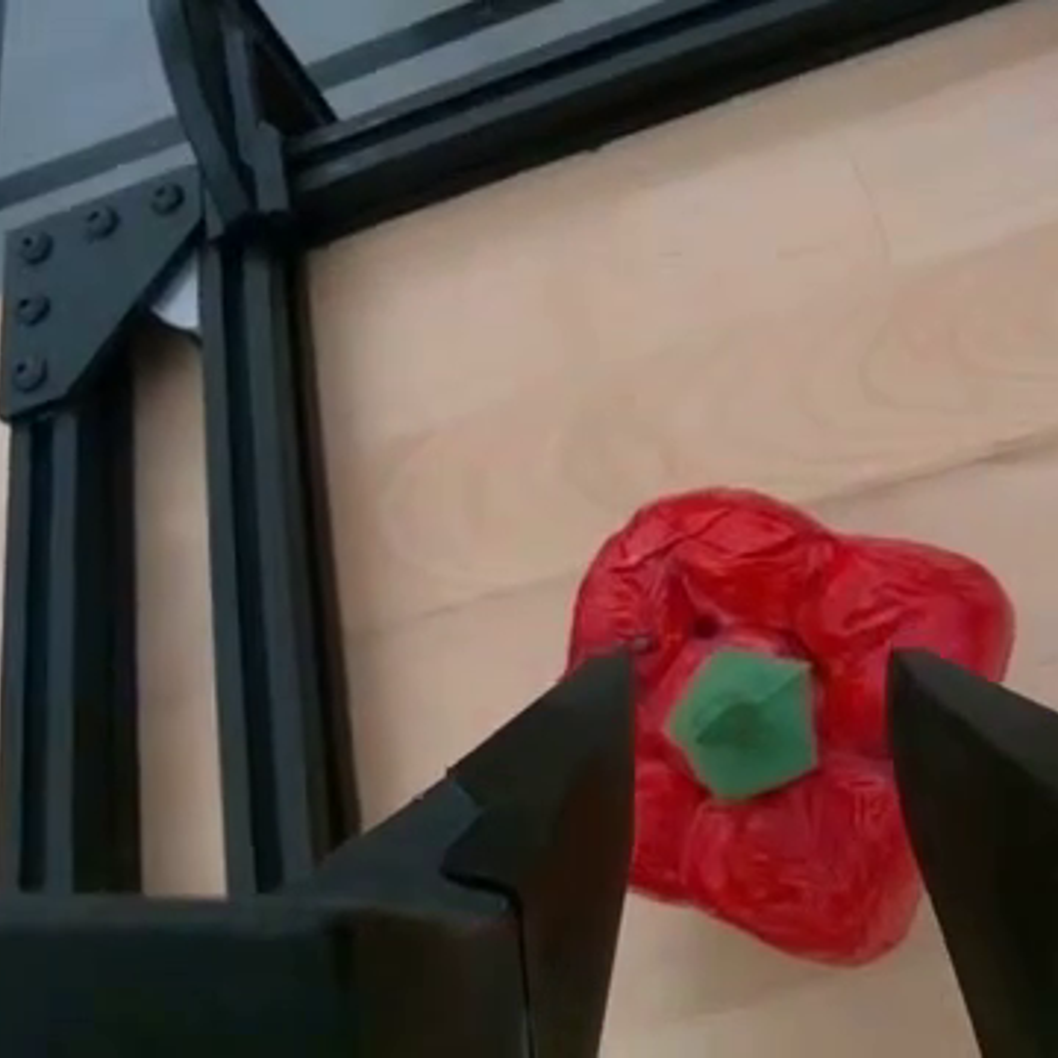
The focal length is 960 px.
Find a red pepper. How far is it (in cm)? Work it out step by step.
Pixel: (765, 733)
Edge pixels: (690, 903), (827, 534)
Span in the image = sqrt((827 - 690)^2 + (903 - 534)^2) = 394 px
True span: about 5.5 cm
Depth = focal length * true span / span in the image = 960 * 5.5 / 394 = 13.4 cm
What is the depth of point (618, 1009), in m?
0.183
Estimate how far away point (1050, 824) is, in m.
0.068
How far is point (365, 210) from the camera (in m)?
0.258
